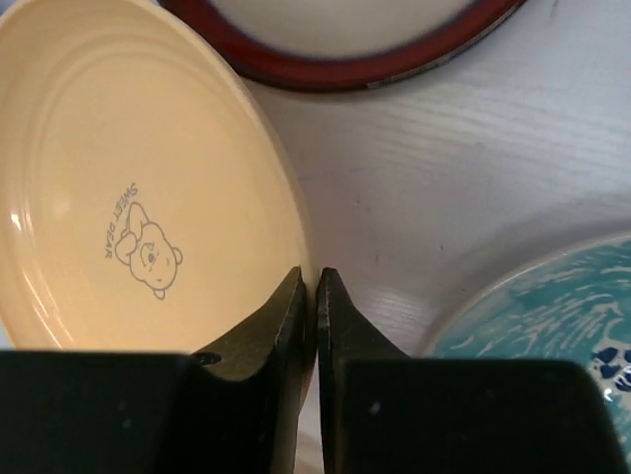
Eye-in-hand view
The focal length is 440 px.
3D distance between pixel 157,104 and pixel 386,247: 4.6 inches
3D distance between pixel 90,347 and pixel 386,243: 5.9 inches
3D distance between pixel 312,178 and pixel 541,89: 4.2 inches
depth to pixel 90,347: 8.6 inches
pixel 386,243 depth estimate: 8.1 inches
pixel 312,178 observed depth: 8.4 inches
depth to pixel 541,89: 6.9 inches
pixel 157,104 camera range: 7.0 inches
